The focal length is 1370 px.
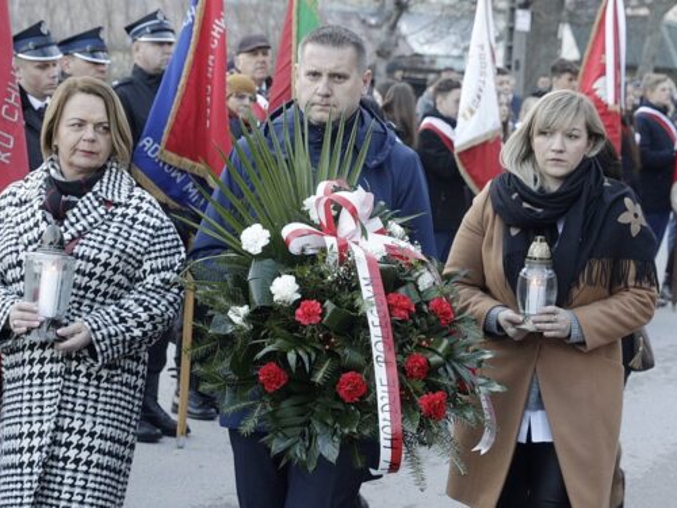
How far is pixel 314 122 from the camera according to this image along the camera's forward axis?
4369 mm

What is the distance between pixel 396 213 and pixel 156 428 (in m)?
3.71

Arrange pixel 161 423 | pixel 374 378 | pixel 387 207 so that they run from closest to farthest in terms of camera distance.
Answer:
1. pixel 374 378
2. pixel 387 207
3. pixel 161 423

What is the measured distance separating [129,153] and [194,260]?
521 mm

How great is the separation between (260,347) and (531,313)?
1.03 meters

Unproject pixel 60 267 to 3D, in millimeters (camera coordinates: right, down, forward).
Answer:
(-818, 40, 3985)

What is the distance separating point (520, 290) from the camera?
14.6 ft

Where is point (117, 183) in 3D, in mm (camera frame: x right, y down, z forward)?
(-720, -229, 4416)

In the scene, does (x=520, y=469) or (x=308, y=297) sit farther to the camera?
(x=520, y=469)

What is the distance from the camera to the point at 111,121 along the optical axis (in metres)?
4.40

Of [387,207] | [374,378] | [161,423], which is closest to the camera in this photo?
[374,378]

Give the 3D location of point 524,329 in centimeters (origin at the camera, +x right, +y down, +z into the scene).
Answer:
(60, 25, 445)

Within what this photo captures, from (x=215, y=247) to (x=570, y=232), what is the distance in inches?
46.0

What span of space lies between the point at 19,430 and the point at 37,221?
66 centimetres

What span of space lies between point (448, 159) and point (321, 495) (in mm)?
6503

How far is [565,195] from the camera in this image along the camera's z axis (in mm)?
4501

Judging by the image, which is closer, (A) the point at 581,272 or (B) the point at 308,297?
(B) the point at 308,297

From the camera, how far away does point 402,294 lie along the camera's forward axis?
3804 millimetres

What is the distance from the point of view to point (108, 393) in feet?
14.1

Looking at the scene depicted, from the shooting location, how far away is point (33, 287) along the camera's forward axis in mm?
4035

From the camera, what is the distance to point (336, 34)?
438cm

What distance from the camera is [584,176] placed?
4.56m
